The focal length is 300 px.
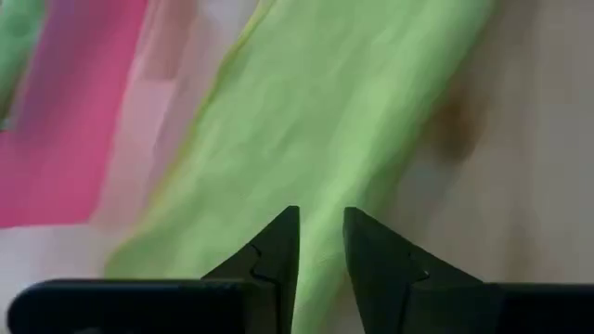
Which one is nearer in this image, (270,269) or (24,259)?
(270,269)

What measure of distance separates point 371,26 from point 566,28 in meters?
0.09

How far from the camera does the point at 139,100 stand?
0.23 meters

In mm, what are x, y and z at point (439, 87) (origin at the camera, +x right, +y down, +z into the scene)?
(72, -42, 153)

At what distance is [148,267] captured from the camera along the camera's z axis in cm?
19.3

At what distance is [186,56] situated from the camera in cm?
22.6

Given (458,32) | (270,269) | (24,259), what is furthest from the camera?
(24,259)

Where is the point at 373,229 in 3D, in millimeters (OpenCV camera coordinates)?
(21, 17, 85)

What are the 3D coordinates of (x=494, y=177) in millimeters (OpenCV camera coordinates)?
(91, 4, 140)

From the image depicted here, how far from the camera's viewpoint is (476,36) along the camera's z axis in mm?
155

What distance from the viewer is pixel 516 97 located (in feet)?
0.47

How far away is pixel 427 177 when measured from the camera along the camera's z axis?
0.492ft

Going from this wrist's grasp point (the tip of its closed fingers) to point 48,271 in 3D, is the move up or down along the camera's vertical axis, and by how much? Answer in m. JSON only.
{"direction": "down", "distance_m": 0.059}

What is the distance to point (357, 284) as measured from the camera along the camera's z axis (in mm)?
91

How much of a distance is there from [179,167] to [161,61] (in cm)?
9.4

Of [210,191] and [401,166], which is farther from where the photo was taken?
[210,191]

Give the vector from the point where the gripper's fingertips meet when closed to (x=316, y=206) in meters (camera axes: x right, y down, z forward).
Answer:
(-0.001, 0.001, 0.052)

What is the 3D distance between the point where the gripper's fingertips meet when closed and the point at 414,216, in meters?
0.06

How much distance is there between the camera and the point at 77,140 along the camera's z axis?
0.20 meters

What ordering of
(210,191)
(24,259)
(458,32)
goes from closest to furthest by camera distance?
(458,32), (210,191), (24,259)

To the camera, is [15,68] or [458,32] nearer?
[458,32]

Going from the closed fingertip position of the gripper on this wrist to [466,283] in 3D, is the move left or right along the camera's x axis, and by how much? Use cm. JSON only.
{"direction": "right", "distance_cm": 2.2}

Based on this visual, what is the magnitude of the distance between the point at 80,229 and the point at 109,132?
7.7 centimetres

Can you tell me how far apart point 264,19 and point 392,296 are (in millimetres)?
194

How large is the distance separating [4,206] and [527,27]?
30.1 centimetres

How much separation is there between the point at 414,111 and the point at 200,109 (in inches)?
5.46

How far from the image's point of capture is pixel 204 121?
20.2 cm
